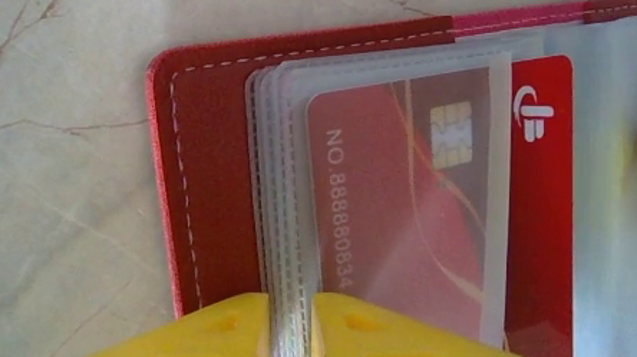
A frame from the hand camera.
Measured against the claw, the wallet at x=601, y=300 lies right.
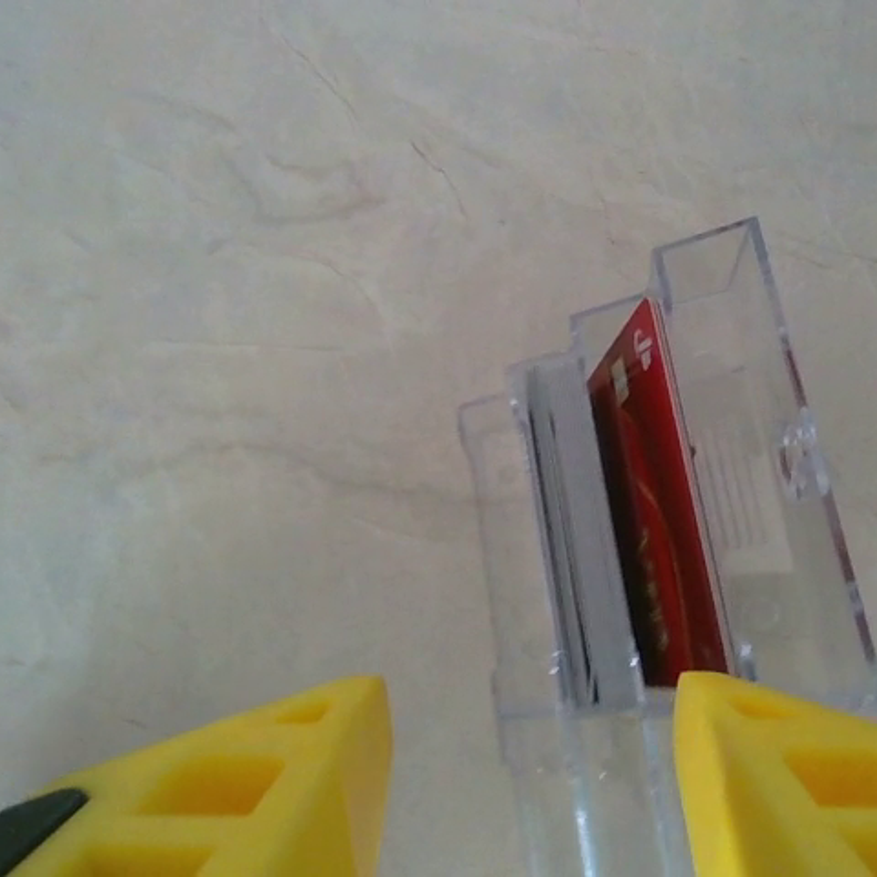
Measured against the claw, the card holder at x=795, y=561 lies right.
